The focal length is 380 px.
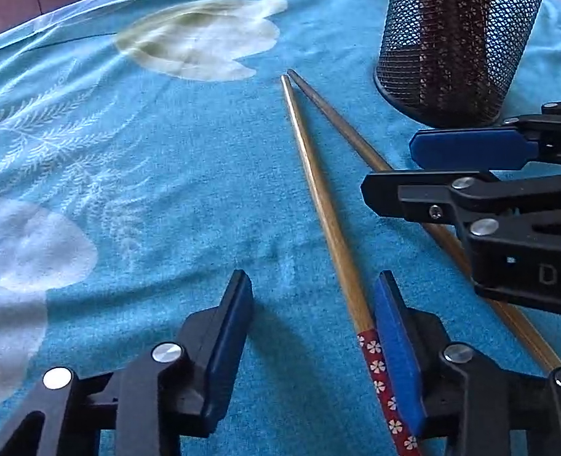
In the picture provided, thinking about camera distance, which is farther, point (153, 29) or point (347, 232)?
point (153, 29)

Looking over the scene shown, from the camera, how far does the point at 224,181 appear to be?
0.161m

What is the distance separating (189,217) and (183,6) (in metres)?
0.207

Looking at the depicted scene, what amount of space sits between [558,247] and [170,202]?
0.139 meters

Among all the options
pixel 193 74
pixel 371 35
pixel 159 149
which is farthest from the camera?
pixel 371 35

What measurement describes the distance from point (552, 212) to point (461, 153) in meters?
0.082

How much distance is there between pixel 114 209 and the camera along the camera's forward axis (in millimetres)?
151

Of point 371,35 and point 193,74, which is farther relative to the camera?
point 371,35

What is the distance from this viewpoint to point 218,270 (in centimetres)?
13.7

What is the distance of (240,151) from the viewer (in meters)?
0.171

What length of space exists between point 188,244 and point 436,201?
9.1cm

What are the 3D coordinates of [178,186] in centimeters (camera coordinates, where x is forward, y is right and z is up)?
(15.9, -4.4, 1.7)

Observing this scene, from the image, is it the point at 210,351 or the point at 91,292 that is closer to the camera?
the point at 210,351

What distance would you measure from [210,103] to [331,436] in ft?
0.544

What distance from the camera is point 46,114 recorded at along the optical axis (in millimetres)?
187

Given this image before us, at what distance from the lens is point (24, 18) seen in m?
0.715

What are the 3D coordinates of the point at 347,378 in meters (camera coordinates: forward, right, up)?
(0.114, 0.021, -0.049)

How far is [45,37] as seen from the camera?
235mm

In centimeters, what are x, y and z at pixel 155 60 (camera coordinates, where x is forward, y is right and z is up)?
(21.6, -8.2, 10.4)

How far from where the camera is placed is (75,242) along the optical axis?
141 millimetres

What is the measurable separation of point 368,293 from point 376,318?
0.033 ft

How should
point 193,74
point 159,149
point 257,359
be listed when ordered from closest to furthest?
point 257,359, point 159,149, point 193,74

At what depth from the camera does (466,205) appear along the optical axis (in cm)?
9.2
